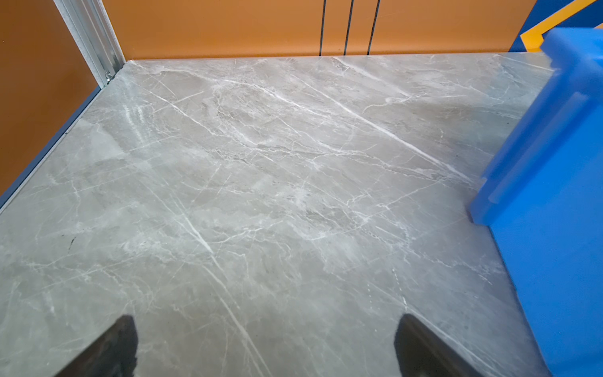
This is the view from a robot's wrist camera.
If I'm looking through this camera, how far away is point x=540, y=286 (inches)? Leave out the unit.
6.5

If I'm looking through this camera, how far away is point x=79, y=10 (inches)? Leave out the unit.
12.9

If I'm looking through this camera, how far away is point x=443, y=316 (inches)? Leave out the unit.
6.8

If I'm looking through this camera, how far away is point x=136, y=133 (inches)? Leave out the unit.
10.4

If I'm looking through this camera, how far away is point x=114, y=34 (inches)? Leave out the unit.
14.9

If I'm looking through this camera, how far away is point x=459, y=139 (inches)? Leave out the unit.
10.8

